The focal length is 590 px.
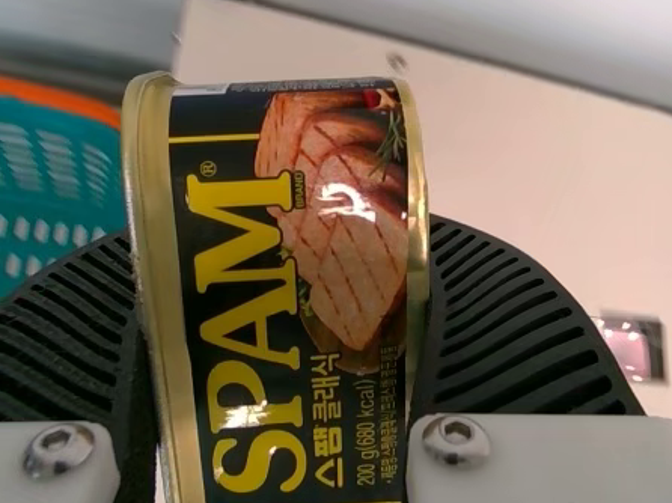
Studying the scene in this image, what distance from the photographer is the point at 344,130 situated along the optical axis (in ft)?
0.312

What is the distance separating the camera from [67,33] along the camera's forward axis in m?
0.573

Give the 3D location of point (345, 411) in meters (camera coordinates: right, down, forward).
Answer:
(0.002, 0.028, 0.105)

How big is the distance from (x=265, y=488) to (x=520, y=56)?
1.757 ft

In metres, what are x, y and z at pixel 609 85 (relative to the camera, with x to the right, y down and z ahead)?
(0.280, -0.170, 0.588)

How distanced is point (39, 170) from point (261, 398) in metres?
0.495

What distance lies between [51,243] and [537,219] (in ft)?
1.480

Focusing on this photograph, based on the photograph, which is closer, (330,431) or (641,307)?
(330,431)

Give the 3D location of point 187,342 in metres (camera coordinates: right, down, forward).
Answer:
(-0.024, 0.015, 0.097)

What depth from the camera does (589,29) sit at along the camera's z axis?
510 mm

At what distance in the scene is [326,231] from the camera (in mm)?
96

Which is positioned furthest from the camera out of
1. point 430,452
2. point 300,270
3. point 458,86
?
point 458,86

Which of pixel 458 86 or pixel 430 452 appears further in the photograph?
pixel 458 86

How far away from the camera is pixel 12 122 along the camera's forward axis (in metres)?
0.448

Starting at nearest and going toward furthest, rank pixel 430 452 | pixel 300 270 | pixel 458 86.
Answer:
pixel 430 452
pixel 300 270
pixel 458 86

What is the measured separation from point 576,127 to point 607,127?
35mm

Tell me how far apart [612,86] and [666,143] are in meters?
0.093

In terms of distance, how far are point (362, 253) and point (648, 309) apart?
473 mm

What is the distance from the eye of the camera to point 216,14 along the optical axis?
16.68 inches

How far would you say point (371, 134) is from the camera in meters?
0.096

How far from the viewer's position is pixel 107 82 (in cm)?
66.4

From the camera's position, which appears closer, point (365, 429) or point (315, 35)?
point (365, 429)

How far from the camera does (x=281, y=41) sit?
1.428ft
